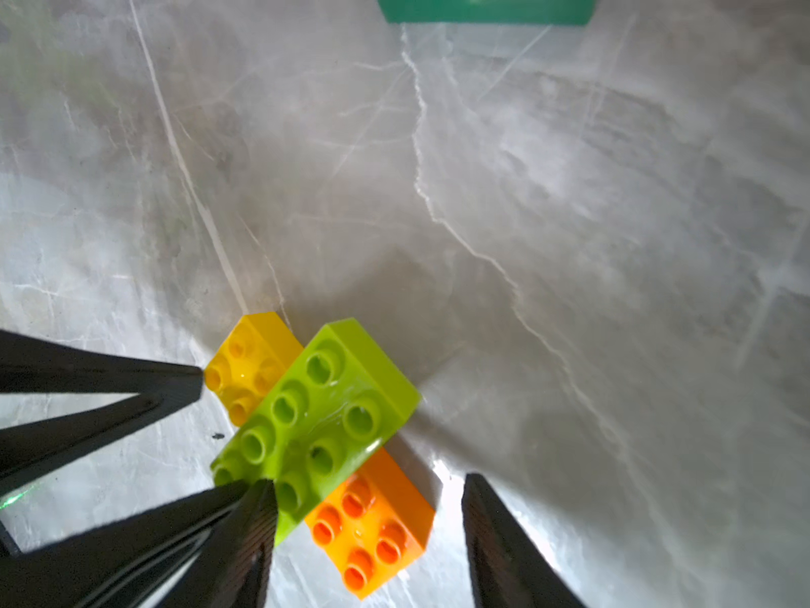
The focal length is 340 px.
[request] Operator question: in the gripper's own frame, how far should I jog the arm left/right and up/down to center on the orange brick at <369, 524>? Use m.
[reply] right by 0.002 m, down by 0.021 m
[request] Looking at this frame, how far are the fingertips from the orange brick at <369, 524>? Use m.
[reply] roughly 0.022 m
